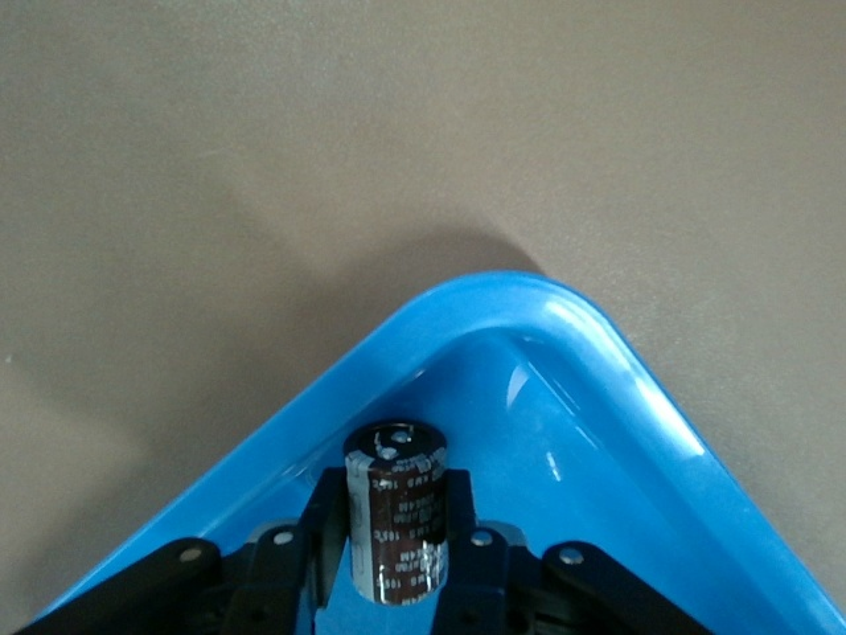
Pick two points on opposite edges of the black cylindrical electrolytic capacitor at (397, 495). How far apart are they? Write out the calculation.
Real size ≈ 5.1 cm
Opposite edges: (394, 422), (402, 605)
Apparent size = √((402 − 394)² + (605 − 422)²) = 183 px
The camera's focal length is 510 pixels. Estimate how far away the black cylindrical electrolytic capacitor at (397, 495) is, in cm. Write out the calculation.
Distance from the camera = focal length × real size / apparent size = 510 × 5.1 / 183 = 14.2 cm
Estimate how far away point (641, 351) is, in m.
0.157
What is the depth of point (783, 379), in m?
0.160
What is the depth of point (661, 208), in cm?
14.6
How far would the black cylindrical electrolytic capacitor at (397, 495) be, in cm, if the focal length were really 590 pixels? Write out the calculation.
Distance from the camera = focal length × real size / apparent size = 590 × 5.1 / 183 = 16.4 cm
